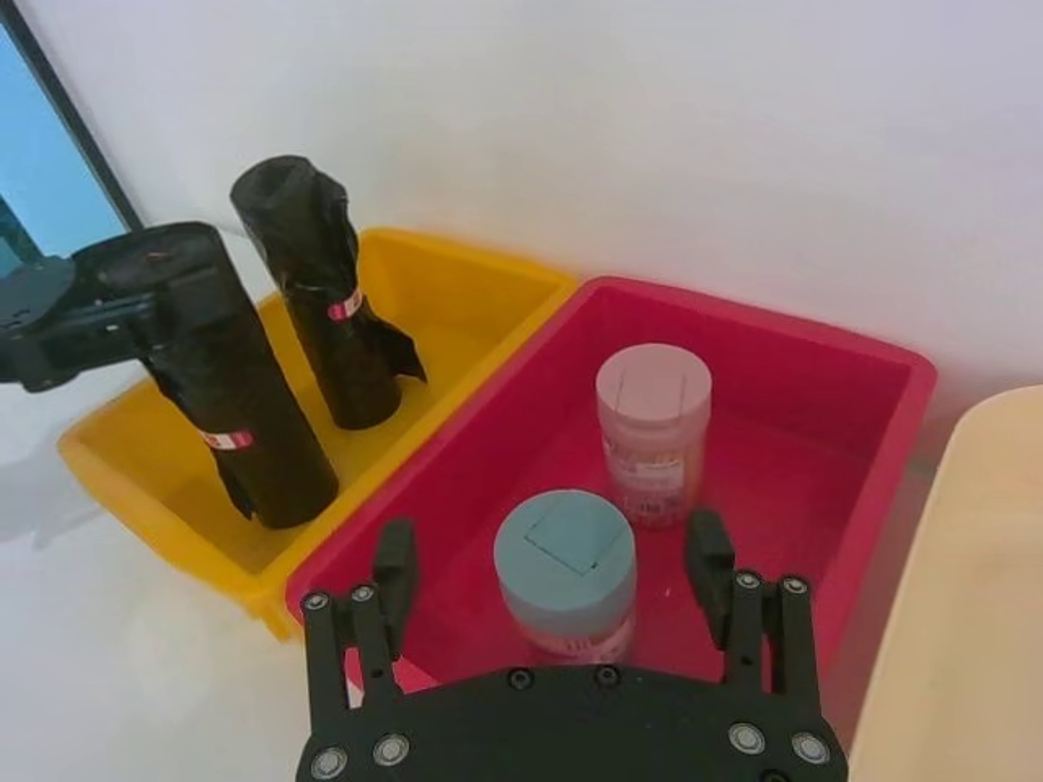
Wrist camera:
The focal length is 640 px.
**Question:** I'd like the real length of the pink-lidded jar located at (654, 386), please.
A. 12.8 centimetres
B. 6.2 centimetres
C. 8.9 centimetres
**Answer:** C

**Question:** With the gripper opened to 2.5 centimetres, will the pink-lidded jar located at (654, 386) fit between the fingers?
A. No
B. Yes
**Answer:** A

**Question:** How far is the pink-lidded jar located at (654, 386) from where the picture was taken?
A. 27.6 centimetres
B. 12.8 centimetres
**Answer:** A

